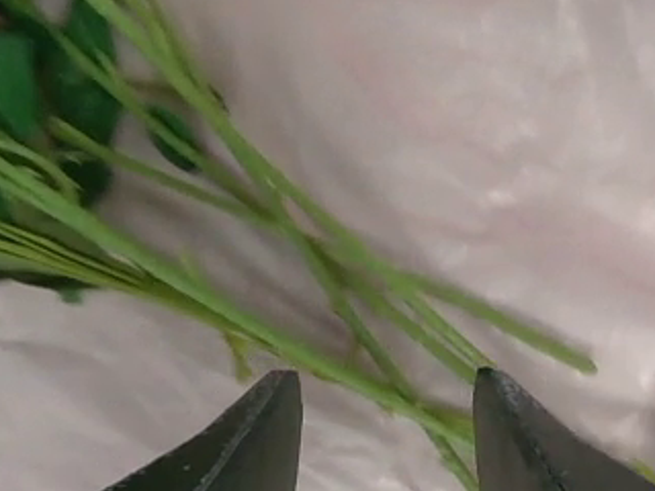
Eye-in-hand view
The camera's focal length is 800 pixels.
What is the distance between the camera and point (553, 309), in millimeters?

It's 291 mm away.

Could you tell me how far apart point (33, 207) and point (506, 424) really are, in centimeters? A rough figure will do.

It's about 22 cm.

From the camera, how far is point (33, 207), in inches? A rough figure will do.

Estimated at 11 in.

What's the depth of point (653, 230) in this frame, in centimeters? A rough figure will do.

Maybe 28 cm.

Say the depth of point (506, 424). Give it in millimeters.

Point (506, 424) sits about 110 mm away.

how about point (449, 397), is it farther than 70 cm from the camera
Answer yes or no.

No.

